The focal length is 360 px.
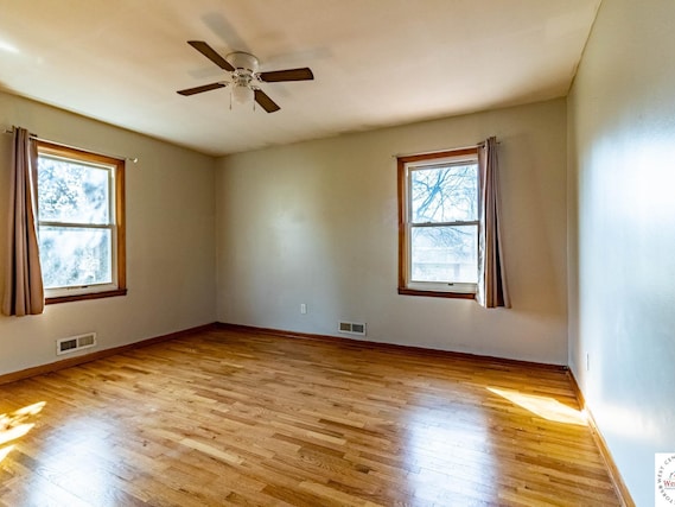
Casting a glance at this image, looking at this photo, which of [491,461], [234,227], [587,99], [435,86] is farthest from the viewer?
[234,227]

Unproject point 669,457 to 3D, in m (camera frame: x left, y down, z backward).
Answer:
(-1.14, 0.70, -1.24)

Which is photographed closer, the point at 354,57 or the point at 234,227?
the point at 354,57

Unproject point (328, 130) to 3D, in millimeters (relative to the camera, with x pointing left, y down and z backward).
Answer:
(120, -1505, -4342)

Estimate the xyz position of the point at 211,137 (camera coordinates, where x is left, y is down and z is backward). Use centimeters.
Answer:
(162, -150, -456)

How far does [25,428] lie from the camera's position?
2.37 m

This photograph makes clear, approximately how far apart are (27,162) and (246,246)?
2647 millimetres

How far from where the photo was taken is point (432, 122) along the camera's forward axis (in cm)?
404

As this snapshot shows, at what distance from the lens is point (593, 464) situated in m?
1.97

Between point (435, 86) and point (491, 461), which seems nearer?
point (491, 461)

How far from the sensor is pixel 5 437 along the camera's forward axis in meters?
2.24

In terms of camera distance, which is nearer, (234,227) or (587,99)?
(587,99)

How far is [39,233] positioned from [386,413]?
12.1 feet

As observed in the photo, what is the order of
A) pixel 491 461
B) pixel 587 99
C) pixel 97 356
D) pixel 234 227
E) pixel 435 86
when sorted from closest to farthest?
pixel 491 461
pixel 587 99
pixel 435 86
pixel 97 356
pixel 234 227

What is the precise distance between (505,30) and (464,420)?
263 cm

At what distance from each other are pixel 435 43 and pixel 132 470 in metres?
3.24

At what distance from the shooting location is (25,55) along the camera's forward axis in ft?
8.45

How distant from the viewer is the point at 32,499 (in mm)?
1685

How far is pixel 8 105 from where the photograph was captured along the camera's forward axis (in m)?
3.24

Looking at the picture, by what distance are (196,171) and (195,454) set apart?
163 inches

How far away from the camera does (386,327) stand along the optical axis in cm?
432

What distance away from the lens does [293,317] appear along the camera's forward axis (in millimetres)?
4928

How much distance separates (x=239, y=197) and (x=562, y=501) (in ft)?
16.0
